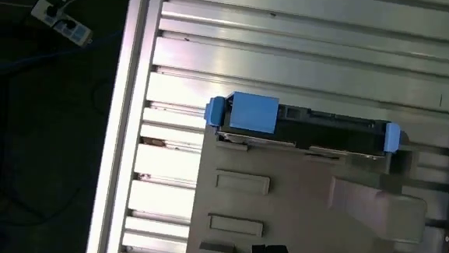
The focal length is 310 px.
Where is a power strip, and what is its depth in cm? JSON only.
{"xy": [62, 19], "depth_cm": 112.3}
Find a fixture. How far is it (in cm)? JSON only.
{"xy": [296, 208], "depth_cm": 32.6}
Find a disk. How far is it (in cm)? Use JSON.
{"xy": [299, 127], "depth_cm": 18.1}
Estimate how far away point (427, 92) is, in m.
0.337
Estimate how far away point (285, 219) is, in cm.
32.5
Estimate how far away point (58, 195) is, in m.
1.126
